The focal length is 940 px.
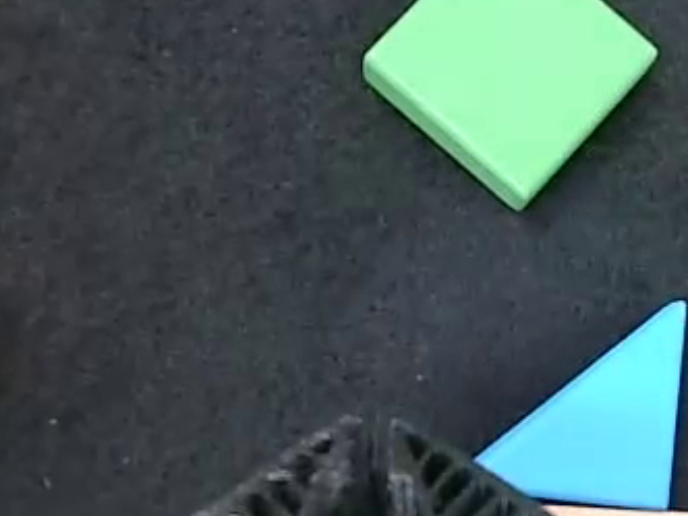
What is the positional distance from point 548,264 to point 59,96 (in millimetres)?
86

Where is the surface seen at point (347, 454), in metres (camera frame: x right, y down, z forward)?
(0.000, 0.026, 0.123)

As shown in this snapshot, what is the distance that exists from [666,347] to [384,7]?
0.076 metres

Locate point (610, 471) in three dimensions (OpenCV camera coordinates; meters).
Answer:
(0.042, 0.033, 0.143)

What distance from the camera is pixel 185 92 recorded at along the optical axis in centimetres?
16.5

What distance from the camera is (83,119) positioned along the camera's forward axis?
0.164 metres

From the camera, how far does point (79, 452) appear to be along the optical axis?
0.495 ft

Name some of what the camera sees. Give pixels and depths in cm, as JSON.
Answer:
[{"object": "blue triangle", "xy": [606, 425], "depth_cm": 14.4}, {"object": "green square", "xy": [508, 56], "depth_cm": 15.7}]

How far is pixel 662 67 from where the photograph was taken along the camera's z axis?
16.6 cm

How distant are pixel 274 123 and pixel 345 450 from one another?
63 millimetres

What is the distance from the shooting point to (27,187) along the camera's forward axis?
16.1cm

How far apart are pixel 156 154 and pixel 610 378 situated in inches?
3.27

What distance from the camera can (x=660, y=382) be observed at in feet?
0.478

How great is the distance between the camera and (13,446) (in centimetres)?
15.1

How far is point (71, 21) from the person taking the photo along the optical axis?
16.8 centimetres
